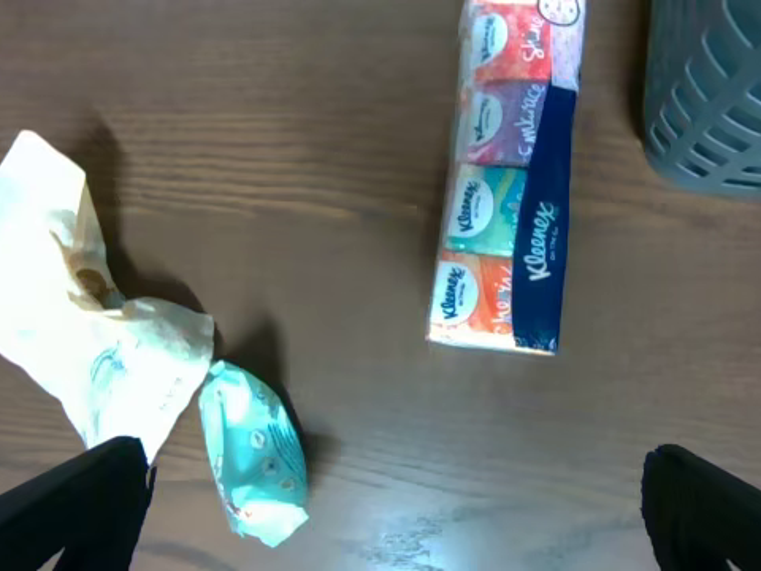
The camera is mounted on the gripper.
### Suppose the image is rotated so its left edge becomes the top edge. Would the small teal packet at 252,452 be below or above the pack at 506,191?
above

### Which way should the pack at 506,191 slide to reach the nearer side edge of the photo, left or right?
right

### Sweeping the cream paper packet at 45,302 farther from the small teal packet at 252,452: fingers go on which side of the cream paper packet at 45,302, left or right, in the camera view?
right

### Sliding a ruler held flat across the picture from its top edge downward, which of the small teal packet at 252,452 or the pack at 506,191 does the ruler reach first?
the pack

